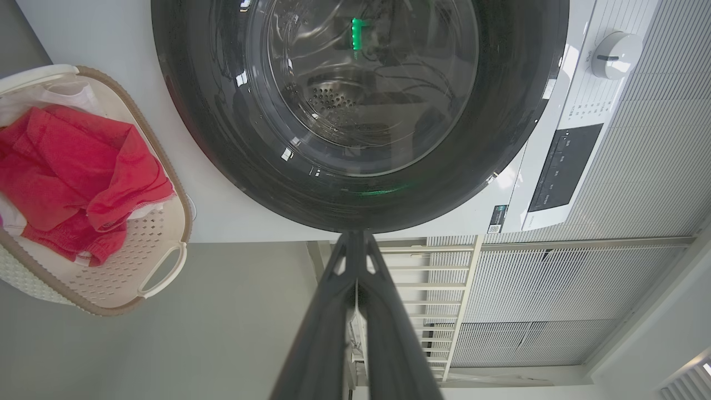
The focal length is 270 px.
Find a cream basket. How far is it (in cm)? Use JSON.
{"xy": [104, 289], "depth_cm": 36.2}
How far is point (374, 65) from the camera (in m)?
0.39
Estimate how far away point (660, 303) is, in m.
1.55
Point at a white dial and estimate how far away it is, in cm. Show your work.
Location: (618, 51)
Edges: (609, 78), (624, 33)
Size in the image = sqrt((624 - 609)**2 + (78 - 33)**2) = 47 px
Real size ~ 5.7 cm
Depth = focal length * real size / size in the image = 270 * 5.7 / 47 = 32.7 cm
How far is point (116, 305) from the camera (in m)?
0.34
